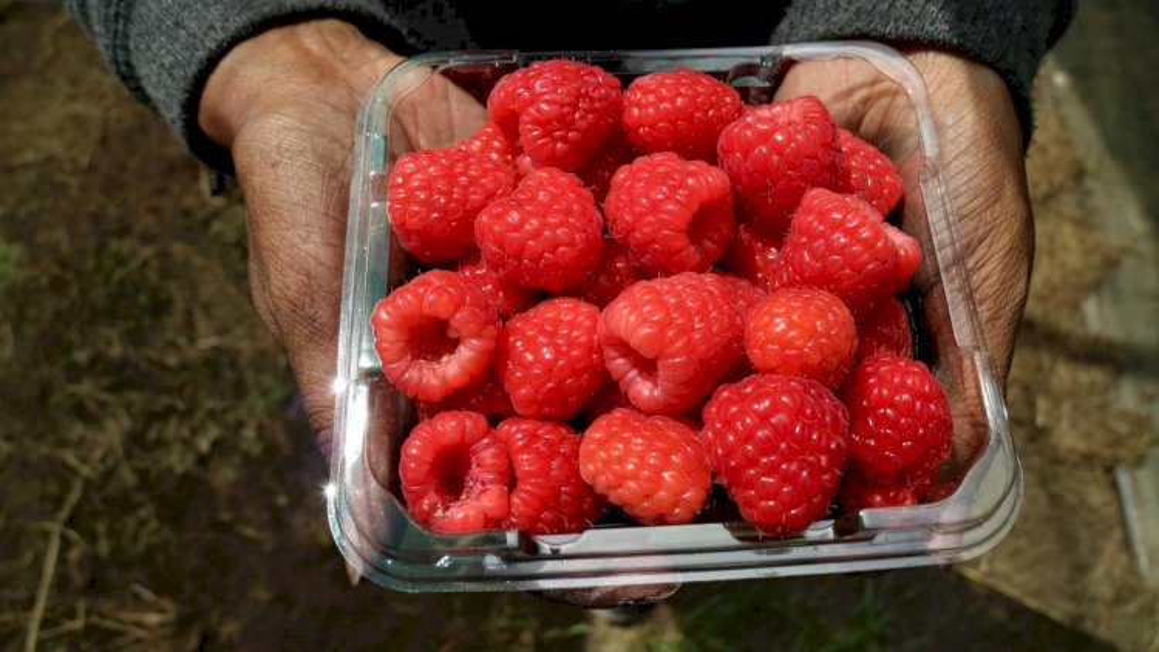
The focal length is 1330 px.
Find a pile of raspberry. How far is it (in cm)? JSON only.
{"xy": [654, 314], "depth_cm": 21.8}
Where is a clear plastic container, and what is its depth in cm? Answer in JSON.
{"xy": [666, 544], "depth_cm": 21.5}
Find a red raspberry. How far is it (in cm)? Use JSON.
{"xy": [776, 448], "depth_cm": 21.1}
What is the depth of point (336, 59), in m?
0.286
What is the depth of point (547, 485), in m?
0.222
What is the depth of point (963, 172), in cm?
26.6
